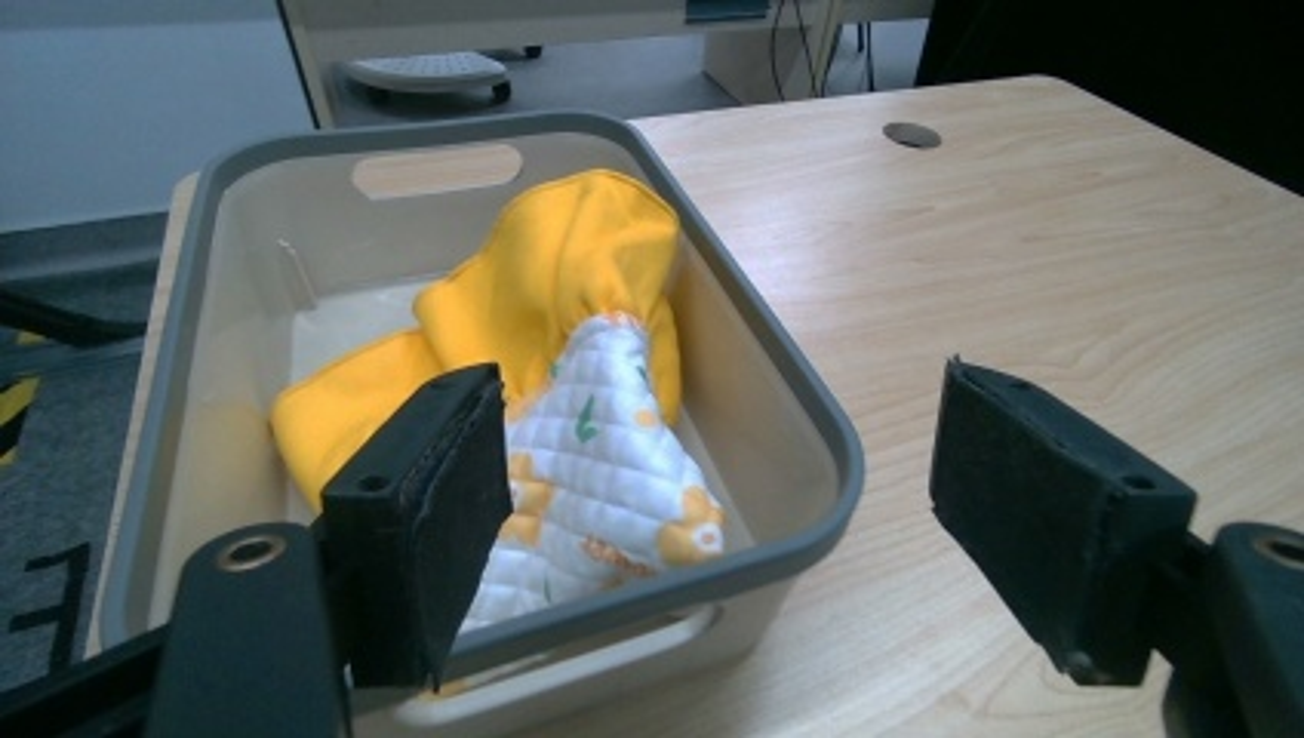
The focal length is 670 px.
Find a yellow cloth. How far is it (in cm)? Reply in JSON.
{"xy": [573, 262], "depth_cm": 23.6}
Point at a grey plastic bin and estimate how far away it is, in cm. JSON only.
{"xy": [336, 216], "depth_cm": 33.5}
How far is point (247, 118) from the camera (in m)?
1.280
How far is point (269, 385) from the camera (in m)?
0.285
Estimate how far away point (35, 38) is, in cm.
109.7
